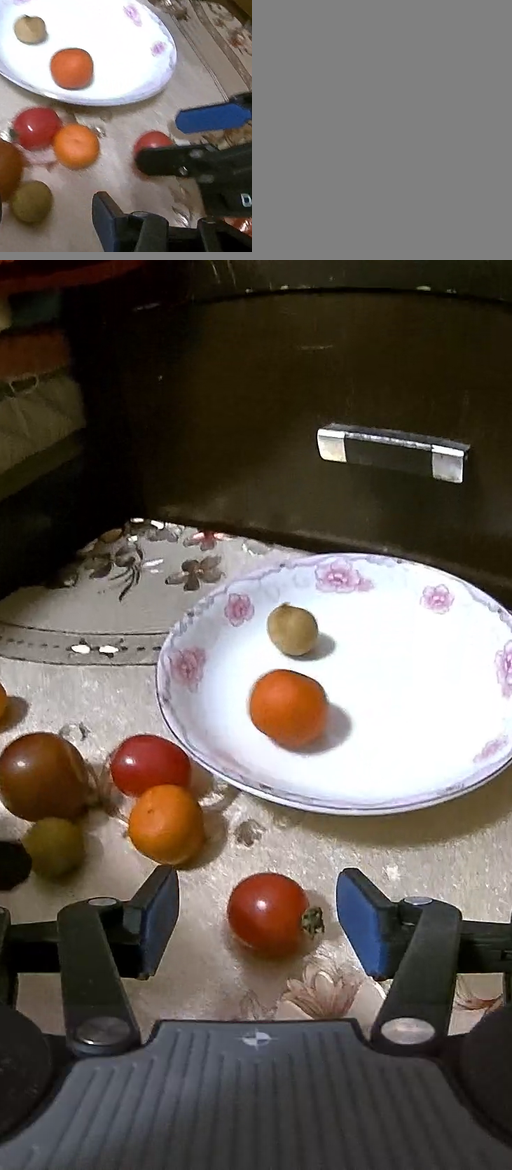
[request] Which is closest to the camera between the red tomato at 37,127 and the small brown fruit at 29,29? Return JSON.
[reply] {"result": "red tomato"}
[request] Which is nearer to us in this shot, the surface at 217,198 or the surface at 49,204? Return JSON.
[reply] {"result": "surface at 217,198"}
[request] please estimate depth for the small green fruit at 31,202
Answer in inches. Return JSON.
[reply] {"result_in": 6.8}
